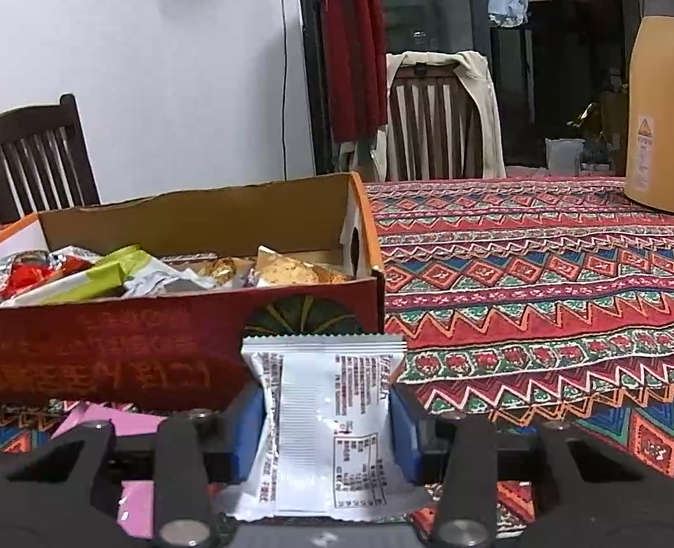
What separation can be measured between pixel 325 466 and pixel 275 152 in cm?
188.4

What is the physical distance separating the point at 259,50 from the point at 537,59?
2.348 metres

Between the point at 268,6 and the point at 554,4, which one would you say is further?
the point at 554,4

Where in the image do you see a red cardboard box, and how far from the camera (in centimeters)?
(102,351), 21.3 centimeters

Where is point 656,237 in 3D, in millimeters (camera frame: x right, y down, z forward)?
(328, -39, 406)

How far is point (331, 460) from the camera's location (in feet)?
0.418

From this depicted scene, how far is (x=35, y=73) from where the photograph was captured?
0.947m

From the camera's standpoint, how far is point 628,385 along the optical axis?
0.214 metres

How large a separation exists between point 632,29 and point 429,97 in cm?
274.3

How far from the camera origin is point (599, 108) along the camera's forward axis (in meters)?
3.266

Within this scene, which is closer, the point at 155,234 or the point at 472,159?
the point at 155,234

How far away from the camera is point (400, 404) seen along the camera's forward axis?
0.123 m

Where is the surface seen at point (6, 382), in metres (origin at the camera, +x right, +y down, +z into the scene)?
(-0.194, 0.063, 0.224)

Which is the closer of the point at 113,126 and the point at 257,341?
the point at 257,341

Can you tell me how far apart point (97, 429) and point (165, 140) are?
1.916 meters

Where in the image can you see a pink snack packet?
[136, 424]

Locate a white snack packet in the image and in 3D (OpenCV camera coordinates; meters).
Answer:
[326,428], at (-0.003, 0.045, 0.135)

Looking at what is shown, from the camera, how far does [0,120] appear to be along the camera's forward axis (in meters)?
0.800

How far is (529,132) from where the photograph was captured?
10.747 feet

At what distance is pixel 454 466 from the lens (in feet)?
0.249
